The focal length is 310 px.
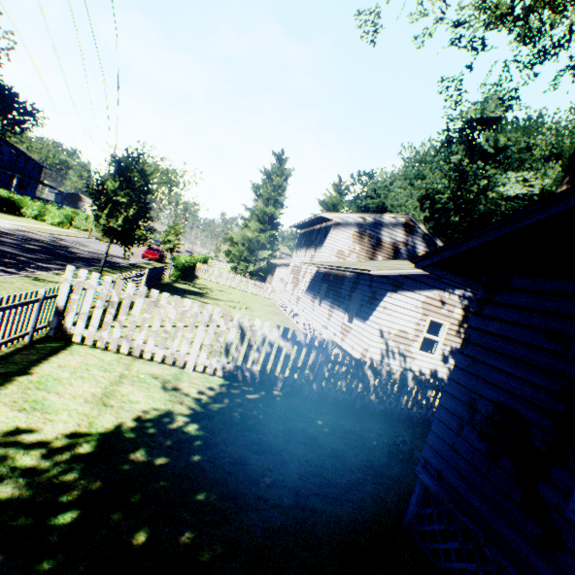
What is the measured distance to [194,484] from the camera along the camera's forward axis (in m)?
4.71

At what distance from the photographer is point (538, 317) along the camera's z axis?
4092 millimetres

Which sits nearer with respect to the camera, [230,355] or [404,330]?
[230,355]

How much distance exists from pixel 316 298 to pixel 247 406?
13.3 metres

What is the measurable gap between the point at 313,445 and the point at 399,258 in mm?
18836

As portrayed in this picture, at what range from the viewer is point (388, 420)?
32.6 feet

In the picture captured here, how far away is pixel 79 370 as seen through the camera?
691 cm

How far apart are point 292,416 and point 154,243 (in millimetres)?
72373

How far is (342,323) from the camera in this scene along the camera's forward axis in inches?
607

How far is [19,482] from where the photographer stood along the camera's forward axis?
3.86 m

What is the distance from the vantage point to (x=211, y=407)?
7.15 metres

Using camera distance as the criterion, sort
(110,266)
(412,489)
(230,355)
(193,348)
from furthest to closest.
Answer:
(110,266)
(230,355)
(193,348)
(412,489)

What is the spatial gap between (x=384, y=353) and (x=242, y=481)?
8751mm

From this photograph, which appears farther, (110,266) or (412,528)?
(110,266)

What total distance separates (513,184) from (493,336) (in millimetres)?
31011

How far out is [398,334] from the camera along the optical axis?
1253cm

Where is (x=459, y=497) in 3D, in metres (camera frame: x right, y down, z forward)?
(2.45, 2.99, 4.39)

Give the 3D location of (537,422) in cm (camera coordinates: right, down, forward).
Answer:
(304, 163, 373)

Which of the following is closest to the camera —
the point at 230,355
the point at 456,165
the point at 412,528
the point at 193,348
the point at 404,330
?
the point at 412,528

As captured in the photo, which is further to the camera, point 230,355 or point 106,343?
point 230,355

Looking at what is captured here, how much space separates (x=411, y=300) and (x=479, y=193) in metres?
20.7

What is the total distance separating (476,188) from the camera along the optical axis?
88.7ft

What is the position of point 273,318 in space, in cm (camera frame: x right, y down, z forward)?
(-103, 228, 2319)
